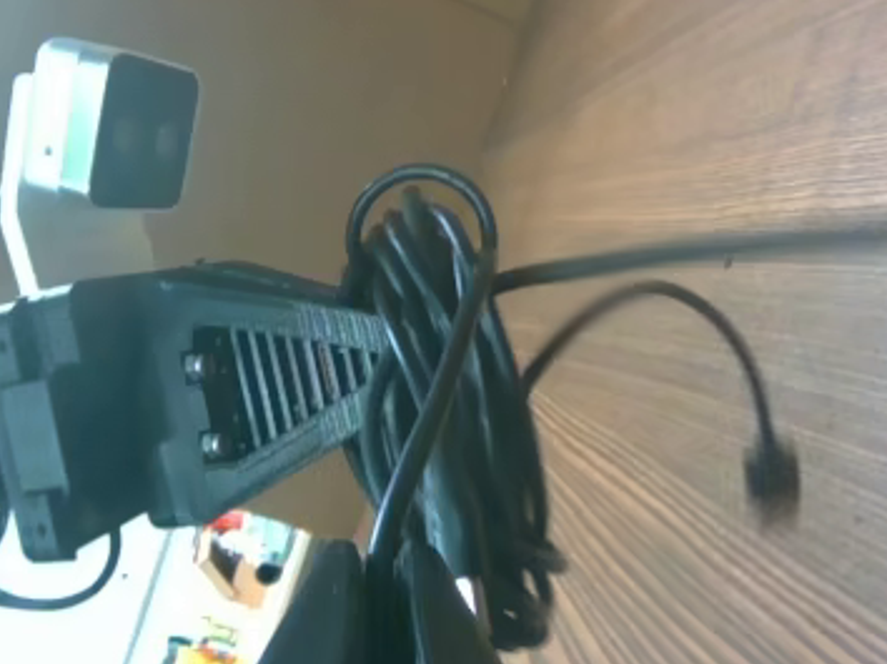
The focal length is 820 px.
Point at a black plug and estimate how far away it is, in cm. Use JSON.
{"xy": [770, 459], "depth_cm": 31.7}
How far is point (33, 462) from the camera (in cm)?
19.0
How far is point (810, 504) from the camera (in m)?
0.29
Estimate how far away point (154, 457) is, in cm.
20.7
